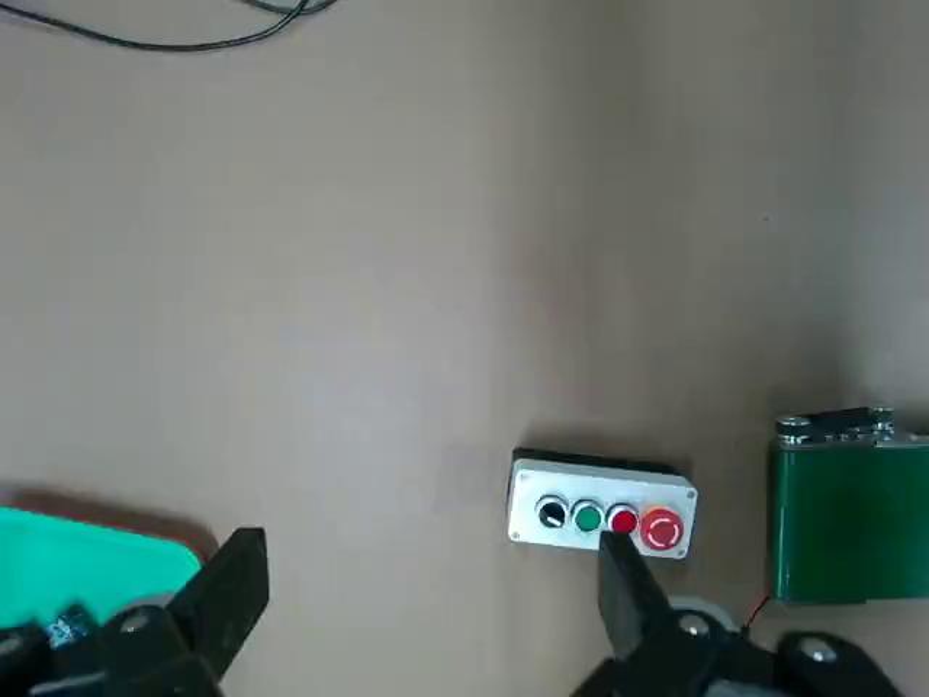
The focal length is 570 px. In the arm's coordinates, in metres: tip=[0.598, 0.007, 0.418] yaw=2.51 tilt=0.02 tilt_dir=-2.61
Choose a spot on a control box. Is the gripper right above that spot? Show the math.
Control box: pixel (566, 497)
Going straight down, the gripper lands at: (463, 359)
Gap right in the image ≈ 0.097 m
Gap up in the image ≈ -0.120 m
Image right, in the arm's axes = (cos(yaw), sin(yaw)) = (cos(2.51), sin(2.51)) = (-0.807, 0.590)
Image up, in the arm's axes = (-sin(yaw), cos(yaw)) = (-0.590, -0.807)
Move = gap right · image right + gap up · image up = 0.097 · (-0.807, 0.590) + (-0.120) · (-0.590, -0.807) = (-0.007, 0.154) m
New position = tip + move = (0.598, 0.007) + (-0.007, 0.154) = (0.591, 0.161) m
Distance to move = √((-0.007)² + 0.154²) = 0.154 m
Lined up (within 0.02 m)? 0.154 ≥ 0.02, so no
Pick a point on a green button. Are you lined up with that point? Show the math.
Green button: pixel (588, 519)
Going straight down, the gripper lands at: (463, 359)
Gap right in the image ≈ 0.115 m
Gap up in the image ≈ -0.137 m
Image right, in the arm's axes = (cos(yaw), sin(yaw)) = (cos(2.51), sin(2.51)) = (-0.807, 0.590)
Image up, in the arm's axes = (-sin(yaw), cos(yaw)) = (-0.590, -0.807)
Move = gap right · image right + gap up · image up = 0.115 · (-0.807, 0.590) + (-0.137) · (-0.590, -0.807) = (-0.012, 0.178) m
New position = tip + move = (0.598, 0.007) + (-0.012, 0.178) = (0.586, 0.185) m
Distance to move = √((-0.012)² + 0.178²) = 0.178 m
Lined up (within 0.02 m)? 0.178 ≥ 0.02, so no
